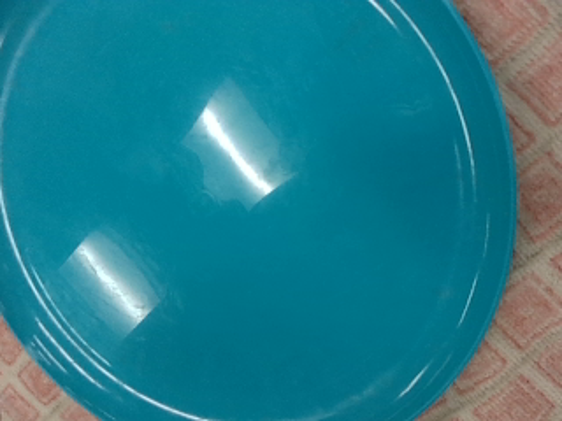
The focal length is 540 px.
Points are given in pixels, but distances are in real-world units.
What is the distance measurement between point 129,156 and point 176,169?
0.017m

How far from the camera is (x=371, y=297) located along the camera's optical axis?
0.155 metres

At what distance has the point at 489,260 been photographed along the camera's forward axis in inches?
5.53

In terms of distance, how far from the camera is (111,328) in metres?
0.186

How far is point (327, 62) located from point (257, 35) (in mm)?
21

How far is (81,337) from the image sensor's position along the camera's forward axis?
19.0cm

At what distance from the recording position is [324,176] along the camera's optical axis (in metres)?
0.152

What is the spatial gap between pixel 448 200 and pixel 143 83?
0.313 feet

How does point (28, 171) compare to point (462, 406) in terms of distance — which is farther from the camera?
point (28, 171)

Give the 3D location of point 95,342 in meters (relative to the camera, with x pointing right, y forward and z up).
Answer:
(-0.068, 0.189, -0.047)

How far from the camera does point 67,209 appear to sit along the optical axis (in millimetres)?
181

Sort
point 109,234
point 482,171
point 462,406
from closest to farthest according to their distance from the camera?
point 482,171 < point 462,406 < point 109,234

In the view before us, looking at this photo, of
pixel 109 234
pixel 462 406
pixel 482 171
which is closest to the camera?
pixel 482 171

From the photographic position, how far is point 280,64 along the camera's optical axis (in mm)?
149

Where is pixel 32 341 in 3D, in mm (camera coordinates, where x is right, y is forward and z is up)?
(-91, 192, -47)

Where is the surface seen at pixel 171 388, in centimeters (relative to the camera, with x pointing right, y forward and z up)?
(-4.0, 18.4, -6.1)

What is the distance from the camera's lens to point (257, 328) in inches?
6.67

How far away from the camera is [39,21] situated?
16.5cm

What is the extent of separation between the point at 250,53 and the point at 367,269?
7.0cm

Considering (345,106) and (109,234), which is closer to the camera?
(345,106)

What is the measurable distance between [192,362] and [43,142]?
8.7 cm

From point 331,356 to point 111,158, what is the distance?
0.093 meters
